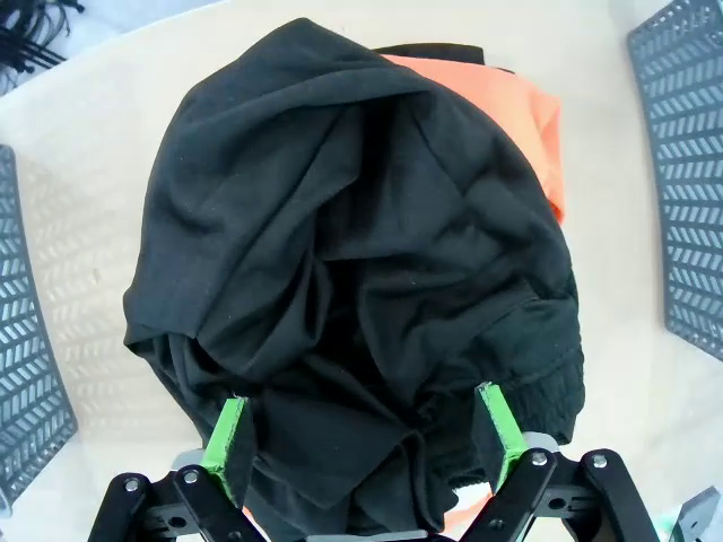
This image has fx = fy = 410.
Operator: For the log: distance between the black garment near (339, 247) and the point at (163, 317)? (Unit: mm)
Robot: About 60 millimeters
Operator: For the log: distance between the point at (321, 306) and the point at (575, 337)? (Unit: mm)
Robot: About 92 millimeters
Operator: For the log: distance between the point at (410, 367) and the point at (682, 491)? (Unit: mm)
Robot: About 500 millimeters
Operator: For the log: distance between the point at (485, 203) and the point at (79, 405)? (Unit: mm)
Robot: About 369 millimeters
Operator: How far back from the lens is the point at (321, 306)? (Unit: mm)
Robot: About 127 millimeters
